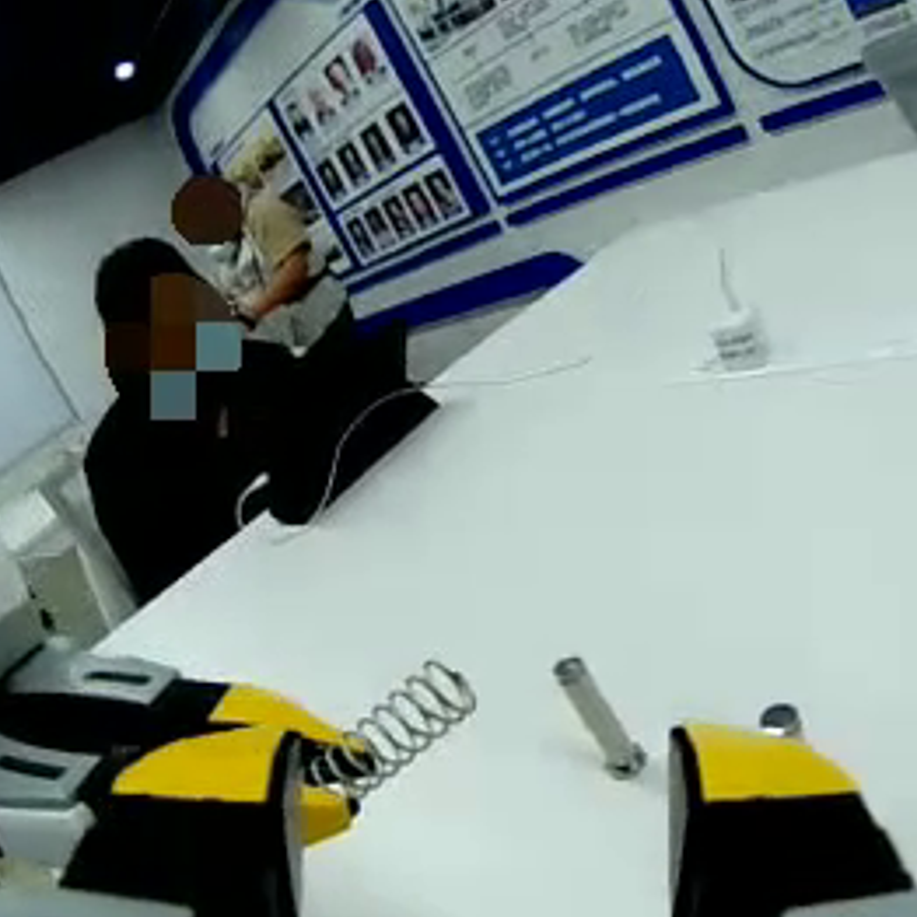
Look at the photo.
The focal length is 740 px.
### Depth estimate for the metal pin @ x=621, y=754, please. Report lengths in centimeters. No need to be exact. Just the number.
25

